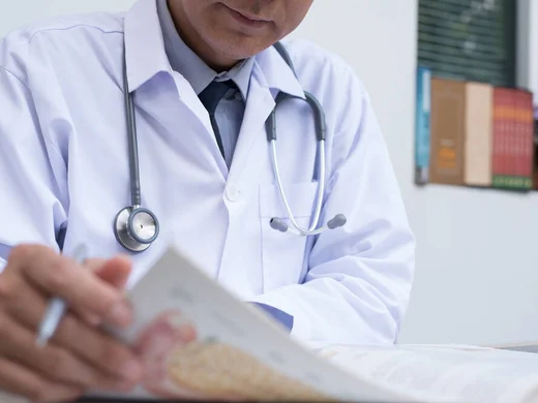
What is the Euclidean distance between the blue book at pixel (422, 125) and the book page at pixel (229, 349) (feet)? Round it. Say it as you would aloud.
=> five feet
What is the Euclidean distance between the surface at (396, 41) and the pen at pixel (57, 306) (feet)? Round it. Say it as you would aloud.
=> five feet
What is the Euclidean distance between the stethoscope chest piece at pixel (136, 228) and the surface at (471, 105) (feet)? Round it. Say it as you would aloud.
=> four feet
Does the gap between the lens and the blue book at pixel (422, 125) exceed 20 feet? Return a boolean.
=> false
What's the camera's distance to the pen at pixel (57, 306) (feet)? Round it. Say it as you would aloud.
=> three feet
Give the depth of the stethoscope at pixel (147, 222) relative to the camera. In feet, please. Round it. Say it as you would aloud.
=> four feet
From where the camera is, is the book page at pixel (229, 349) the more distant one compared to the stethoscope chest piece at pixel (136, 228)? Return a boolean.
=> false
